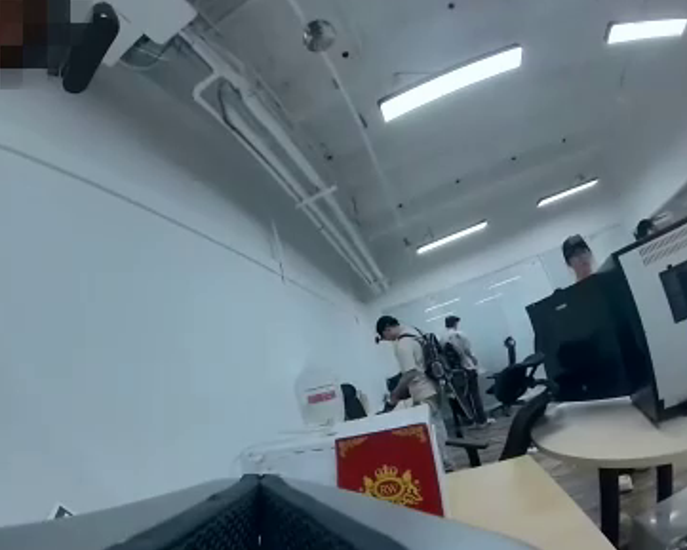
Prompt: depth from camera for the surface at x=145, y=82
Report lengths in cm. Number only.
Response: 150.3

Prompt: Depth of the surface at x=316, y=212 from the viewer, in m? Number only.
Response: 2.871

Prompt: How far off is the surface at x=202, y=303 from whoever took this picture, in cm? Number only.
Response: 133.9

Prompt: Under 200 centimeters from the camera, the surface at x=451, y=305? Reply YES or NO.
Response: NO

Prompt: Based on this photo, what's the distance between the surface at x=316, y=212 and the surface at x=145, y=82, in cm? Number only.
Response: 182.3

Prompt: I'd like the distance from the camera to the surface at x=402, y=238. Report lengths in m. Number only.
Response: 6.043

